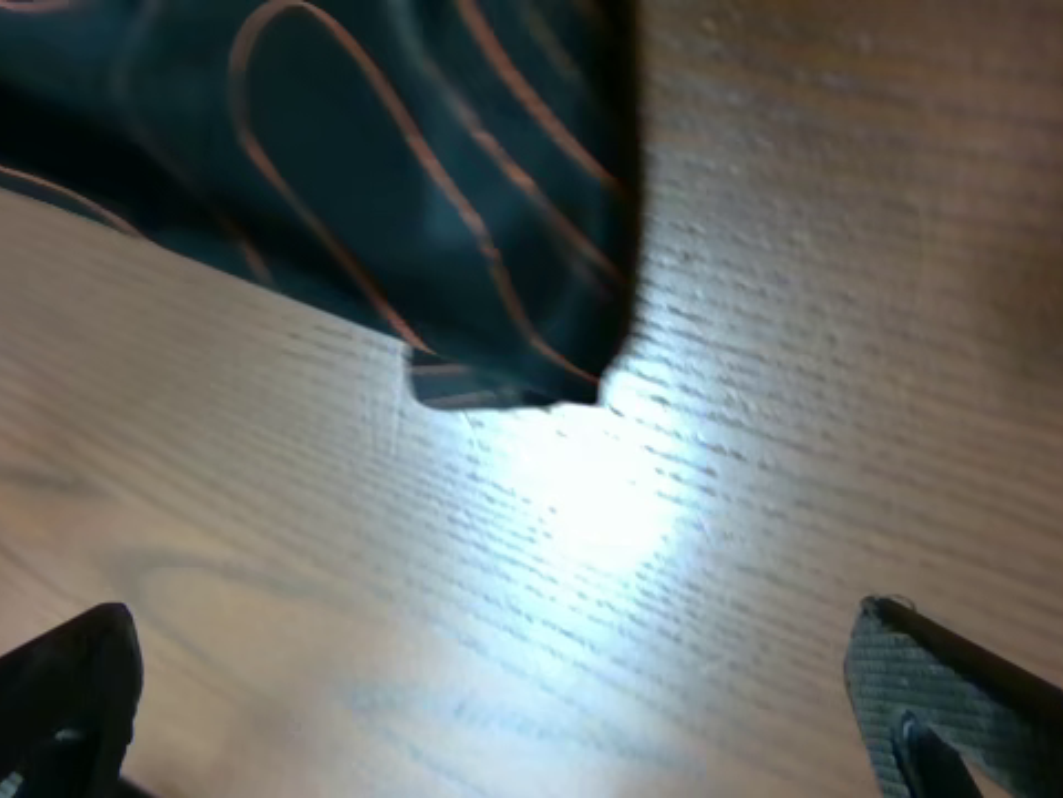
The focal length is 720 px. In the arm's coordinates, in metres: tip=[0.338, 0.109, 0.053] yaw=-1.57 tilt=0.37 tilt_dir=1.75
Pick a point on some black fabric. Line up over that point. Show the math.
Black fabric: pixel (368, 151)
Where the gripper would land: (604, 418)
Error right in the picture ≈ -0.051 m
Error up in the picture ≈ 0.051 m
Picture right, in the arm's axes = (cos(yaw), sin(yaw)) = (cos(-1.57), sin(-1.57)) = (0.001, -1.000)
Picture up, in the arm's axes = (-sin(yaw), cos(yaw)) = (1.000, 0.001)
Move = error right · picture right + error up · picture up = -0.051 · (0.001, -1.000) + 0.051 · (1.000, 0.001) = (0.051, 0.051) m
Target = tip + move = (0.338, 0.109) + (0.051, 0.051) = (0.389, 0.160) m
Distance to move = √(0.051² + 0.051²) = 0.072 m
Lined up to begin with (within 0.02 m)? 0.072 ≥ 0.02, so no
